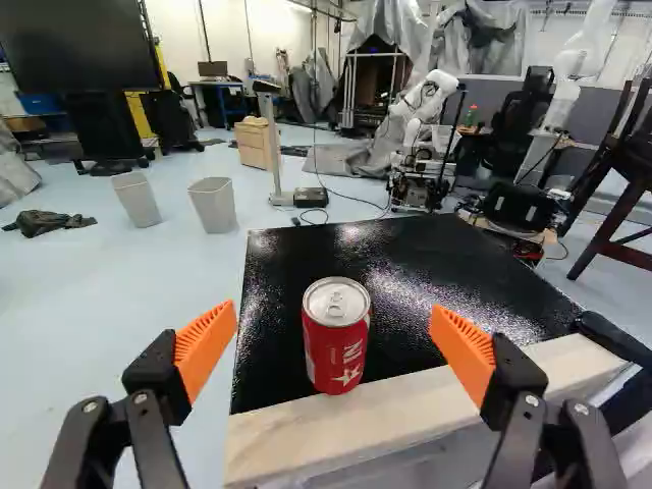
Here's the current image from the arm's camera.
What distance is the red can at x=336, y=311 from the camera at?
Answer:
Measured from the camera, the red can at x=336, y=311 is 188 mm away.
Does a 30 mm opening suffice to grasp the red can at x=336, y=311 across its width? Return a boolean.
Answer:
False
